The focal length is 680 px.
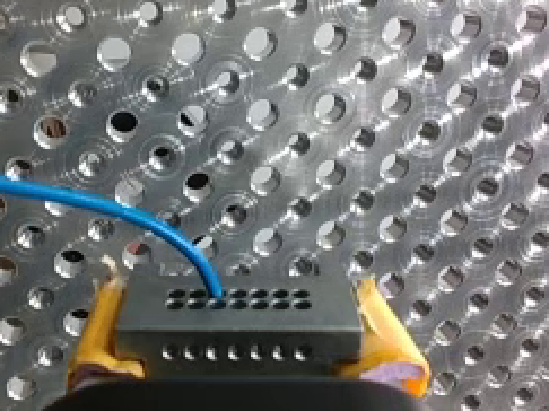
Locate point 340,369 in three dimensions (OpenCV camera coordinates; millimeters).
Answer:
(11, 27, 114)

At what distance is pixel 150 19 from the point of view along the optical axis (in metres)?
0.182

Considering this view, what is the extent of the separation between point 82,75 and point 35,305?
72 mm

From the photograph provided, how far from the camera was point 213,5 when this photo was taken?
0.184 meters

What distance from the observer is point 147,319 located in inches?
4.45

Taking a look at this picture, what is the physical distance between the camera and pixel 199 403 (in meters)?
0.078

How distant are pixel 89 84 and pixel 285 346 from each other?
0.343ft

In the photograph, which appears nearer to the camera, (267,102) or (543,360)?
(267,102)

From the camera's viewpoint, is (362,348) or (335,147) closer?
(362,348)

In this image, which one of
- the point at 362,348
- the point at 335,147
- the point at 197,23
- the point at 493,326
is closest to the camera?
the point at 362,348

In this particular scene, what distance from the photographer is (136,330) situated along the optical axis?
11.1cm

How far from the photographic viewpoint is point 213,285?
119 millimetres

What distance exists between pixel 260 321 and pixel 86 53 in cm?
10.3

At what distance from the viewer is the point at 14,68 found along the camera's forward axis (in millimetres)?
178

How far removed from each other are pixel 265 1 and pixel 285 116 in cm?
3.3

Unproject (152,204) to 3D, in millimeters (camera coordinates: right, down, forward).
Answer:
(-36, 0, 198)

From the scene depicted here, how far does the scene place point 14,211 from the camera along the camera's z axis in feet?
0.624

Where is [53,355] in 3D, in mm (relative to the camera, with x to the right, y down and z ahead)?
(-69, 47, 209)

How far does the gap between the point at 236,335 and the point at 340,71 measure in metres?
0.108

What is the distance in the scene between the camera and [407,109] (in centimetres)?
20.5

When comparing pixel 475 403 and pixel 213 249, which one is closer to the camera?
pixel 213 249

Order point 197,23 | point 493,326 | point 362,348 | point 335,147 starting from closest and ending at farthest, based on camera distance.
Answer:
point 362,348 → point 197,23 → point 335,147 → point 493,326

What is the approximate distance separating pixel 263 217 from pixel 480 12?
0.282 feet
